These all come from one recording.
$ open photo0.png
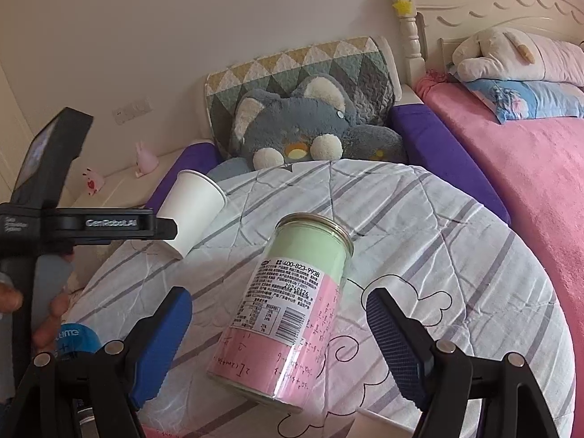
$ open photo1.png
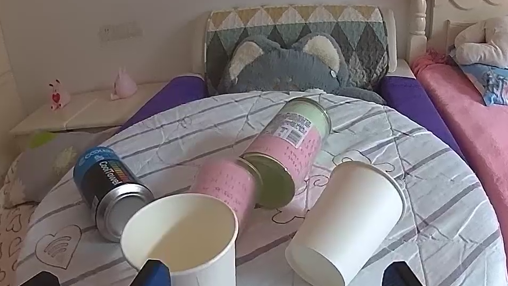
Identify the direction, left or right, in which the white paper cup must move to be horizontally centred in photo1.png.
left
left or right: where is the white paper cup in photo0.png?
left
